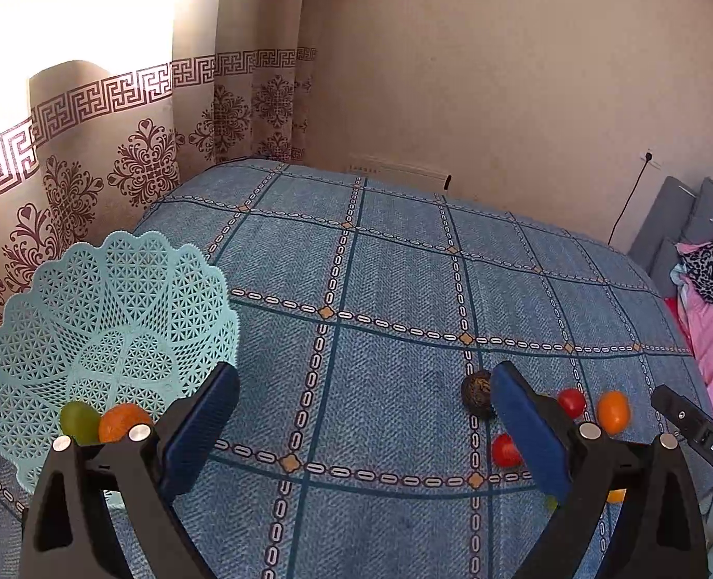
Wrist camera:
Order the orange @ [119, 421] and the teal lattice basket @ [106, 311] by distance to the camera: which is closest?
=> The orange
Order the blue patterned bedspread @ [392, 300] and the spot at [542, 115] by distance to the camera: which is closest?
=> The blue patterned bedspread @ [392, 300]
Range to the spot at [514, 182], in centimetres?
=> 115.8 centimetres
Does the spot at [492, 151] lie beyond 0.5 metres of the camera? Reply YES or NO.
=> YES
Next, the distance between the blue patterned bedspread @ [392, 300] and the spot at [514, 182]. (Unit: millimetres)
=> 1154 millimetres
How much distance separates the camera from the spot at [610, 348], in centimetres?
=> 28.5 centimetres
